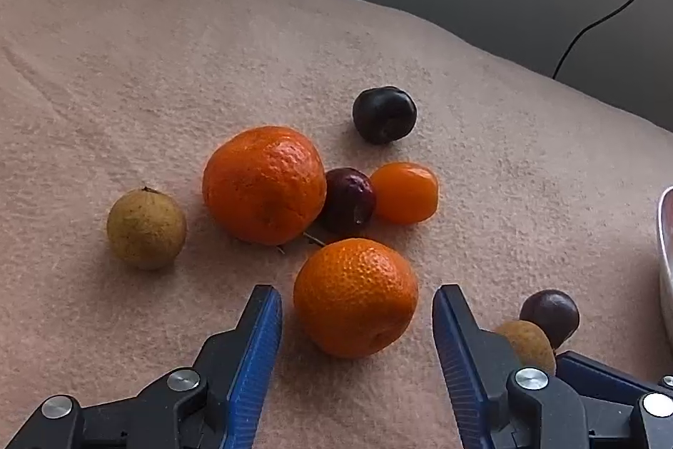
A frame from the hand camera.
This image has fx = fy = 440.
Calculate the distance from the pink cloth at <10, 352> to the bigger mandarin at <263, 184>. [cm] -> around 9.6 cm
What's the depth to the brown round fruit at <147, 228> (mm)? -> around 114 mm
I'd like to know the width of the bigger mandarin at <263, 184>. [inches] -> around 1.6 in
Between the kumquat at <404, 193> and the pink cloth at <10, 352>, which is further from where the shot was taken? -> the kumquat
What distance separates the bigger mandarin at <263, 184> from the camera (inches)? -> around 5.1 in
